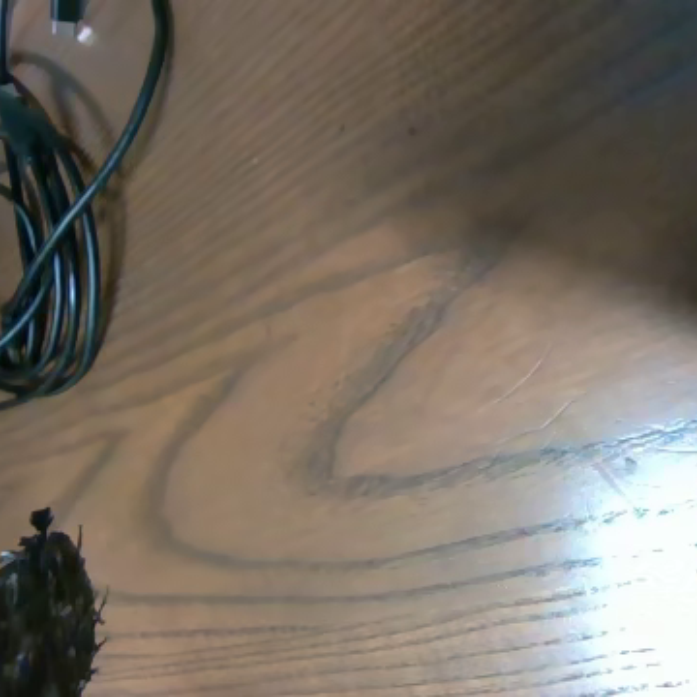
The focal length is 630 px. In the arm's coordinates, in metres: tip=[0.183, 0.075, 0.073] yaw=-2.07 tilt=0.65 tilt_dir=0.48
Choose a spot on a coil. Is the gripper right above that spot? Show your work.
Coil: at (0, 254)
Going straight down, the gripper lands at: (554, 453)
Offset right in the picture ≈ -0.268 m
Offset up in the picture ≈ 0.060 m
Picture right, in the arm's axes = (cos(yaw), sin(yaw)) = (cos(-2.07), sin(-2.07)) = (-0.479, -0.878)
Picture up, in the arm's axes = (-sin(yaw), cos(yaw)) = (0.878, -0.479)
Move = offset right × picture right + offset up × picture up = -0.268 × (-0.479, -0.878) + 0.060 × (0.878, -0.479) = (0.181, 0.207) m
Goal = tip + move = (0.183, 0.075) + (0.181, 0.207) = (0.364, 0.282) m
Distance to move = √(0.181² + 0.207²) = 0.275 m
Lined up (within 0.02 m)? 0.275 ≥ 0.02, so no
